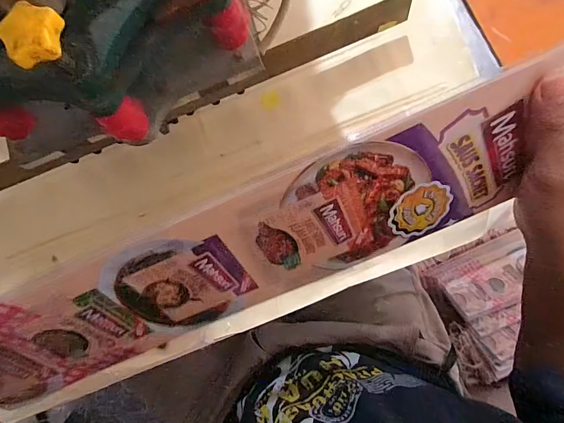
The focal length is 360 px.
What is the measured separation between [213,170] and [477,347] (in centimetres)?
88.4

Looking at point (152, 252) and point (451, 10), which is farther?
point (451, 10)

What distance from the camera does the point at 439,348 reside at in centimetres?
52.9

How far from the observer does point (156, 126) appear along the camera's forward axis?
34.1 centimetres

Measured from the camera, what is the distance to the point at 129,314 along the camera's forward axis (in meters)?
0.31

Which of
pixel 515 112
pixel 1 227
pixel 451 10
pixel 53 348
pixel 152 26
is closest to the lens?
pixel 515 112

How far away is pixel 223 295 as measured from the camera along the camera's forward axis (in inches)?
12.49

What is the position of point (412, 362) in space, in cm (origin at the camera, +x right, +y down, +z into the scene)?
(18.3, 21.4, 49.3)

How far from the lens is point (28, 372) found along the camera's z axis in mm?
336

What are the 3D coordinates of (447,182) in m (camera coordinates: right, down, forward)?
(0.127, -0.021, 0.278)

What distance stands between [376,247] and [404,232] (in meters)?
0.03

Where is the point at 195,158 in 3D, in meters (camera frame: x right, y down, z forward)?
(-0.104, -0.062, 0.433)

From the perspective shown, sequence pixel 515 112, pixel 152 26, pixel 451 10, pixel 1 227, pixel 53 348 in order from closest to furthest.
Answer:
pixel 515 112 < pixel 152 26 < pixel 53 348 < pixel 451 10 < pixel 1 227

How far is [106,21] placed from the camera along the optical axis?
26.3 cm

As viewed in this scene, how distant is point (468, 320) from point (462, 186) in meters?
0.82

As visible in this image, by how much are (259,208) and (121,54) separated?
6.09 inches

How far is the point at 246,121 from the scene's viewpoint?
440 millimetres

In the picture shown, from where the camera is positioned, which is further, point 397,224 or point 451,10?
point 451,10

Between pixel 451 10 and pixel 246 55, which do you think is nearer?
pixel 246 55

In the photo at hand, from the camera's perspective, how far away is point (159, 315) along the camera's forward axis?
0.32 meters

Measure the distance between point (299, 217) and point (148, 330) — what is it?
7.22 inches

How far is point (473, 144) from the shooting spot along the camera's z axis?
0.26 meters

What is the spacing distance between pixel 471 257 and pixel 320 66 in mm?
864
